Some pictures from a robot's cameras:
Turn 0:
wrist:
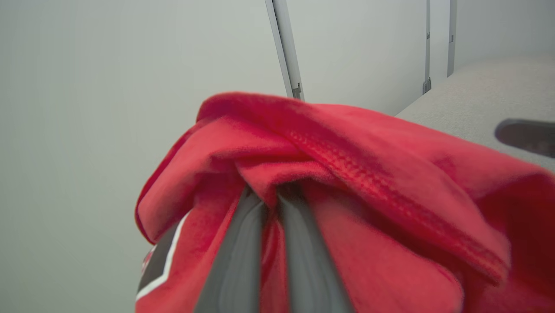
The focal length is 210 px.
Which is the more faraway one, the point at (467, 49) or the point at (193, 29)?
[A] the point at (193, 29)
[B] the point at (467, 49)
[B]
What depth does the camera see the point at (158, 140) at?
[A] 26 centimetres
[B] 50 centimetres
[B]
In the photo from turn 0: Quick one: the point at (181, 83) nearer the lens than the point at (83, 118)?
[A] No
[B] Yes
[A]
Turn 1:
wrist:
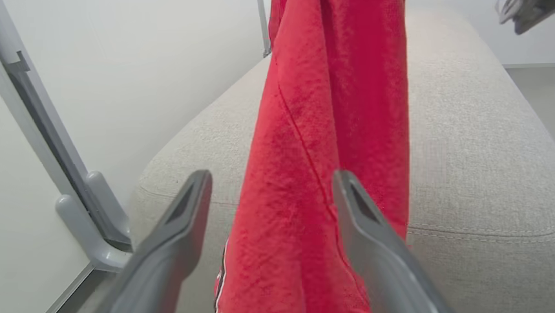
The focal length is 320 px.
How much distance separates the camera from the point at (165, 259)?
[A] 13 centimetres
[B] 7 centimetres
[B]
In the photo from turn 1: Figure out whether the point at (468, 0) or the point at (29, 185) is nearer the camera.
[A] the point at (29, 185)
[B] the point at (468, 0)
[A]
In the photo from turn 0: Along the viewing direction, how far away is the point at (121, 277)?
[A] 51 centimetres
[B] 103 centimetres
[A]
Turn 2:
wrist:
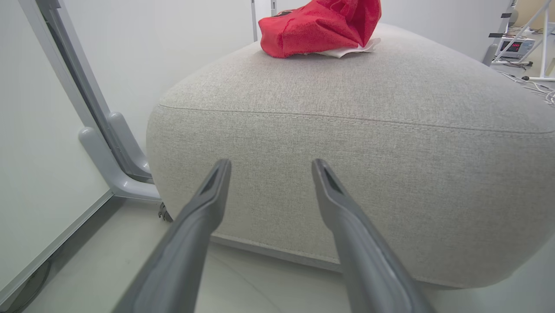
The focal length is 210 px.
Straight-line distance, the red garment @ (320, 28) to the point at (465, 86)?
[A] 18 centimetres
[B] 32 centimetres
[A]
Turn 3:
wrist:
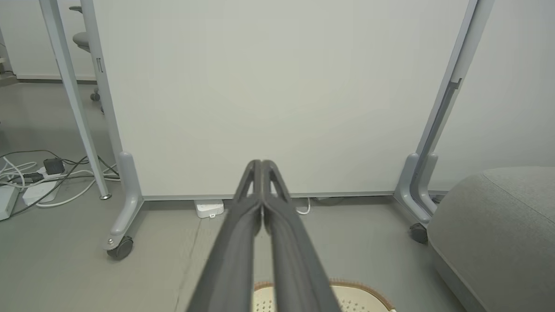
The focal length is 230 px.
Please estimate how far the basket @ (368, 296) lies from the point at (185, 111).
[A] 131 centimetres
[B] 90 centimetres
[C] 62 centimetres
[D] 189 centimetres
[C]
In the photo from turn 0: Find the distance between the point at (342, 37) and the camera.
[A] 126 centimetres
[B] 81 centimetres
[B]
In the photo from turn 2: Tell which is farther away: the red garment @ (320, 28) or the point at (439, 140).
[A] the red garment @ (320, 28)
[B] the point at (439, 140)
[A]
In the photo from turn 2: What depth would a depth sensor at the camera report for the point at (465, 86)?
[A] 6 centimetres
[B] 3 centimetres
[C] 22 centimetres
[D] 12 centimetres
[C]
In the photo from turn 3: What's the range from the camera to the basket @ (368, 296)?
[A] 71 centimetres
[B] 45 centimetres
[B]
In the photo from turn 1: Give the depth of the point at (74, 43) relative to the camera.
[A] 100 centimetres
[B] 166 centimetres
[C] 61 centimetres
[C]
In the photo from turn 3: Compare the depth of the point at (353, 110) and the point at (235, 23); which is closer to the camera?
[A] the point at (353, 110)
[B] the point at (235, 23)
[B]
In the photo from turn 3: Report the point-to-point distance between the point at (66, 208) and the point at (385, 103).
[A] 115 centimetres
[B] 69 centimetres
[A]
